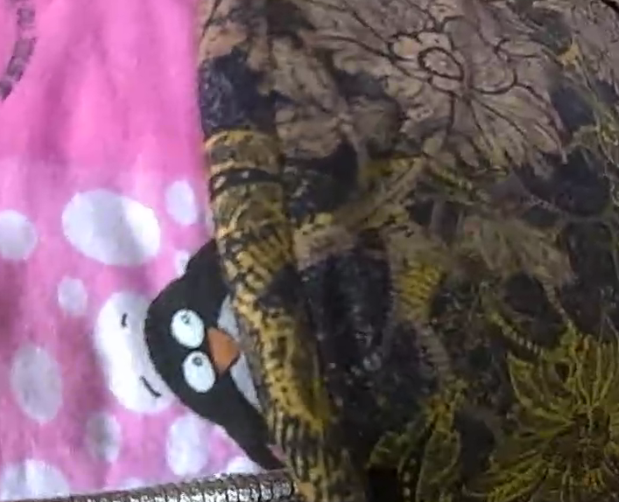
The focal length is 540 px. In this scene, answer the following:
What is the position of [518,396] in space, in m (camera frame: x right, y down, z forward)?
(0.058, 0.039, 0.136)

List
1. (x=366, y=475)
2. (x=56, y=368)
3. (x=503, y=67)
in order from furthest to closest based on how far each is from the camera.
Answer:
(x=503, y=67) > (x=366, y=475) > (x=56, y=368)

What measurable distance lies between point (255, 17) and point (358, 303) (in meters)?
0.073

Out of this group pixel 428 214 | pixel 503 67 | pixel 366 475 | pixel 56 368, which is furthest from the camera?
pixel 503 67

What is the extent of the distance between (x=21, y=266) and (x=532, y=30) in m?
0.229

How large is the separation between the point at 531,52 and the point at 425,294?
145 mm

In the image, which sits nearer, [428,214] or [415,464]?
[415,464]

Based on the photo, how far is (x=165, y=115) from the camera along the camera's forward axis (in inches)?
4.31

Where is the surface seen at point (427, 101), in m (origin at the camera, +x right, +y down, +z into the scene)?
(0.035, -0.046, 0.155)

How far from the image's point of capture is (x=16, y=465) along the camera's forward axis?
0.232 feet

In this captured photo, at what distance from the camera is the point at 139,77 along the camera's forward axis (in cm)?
10.9

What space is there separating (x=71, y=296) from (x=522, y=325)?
4.63 inches

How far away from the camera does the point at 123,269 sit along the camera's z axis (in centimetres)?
9.3

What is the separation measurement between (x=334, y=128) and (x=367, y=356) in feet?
0.180

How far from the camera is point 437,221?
13.9cm

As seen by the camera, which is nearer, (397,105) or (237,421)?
(237,421)

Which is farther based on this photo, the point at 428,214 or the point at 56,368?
the point at 428,214

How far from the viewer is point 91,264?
9.0cm

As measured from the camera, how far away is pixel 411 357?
11.9 cm

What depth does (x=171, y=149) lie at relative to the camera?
107mm

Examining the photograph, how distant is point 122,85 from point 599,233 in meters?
0.171

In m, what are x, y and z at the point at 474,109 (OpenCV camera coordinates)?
(0.053, -0.048, 0.168)

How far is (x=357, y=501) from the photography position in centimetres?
8.9
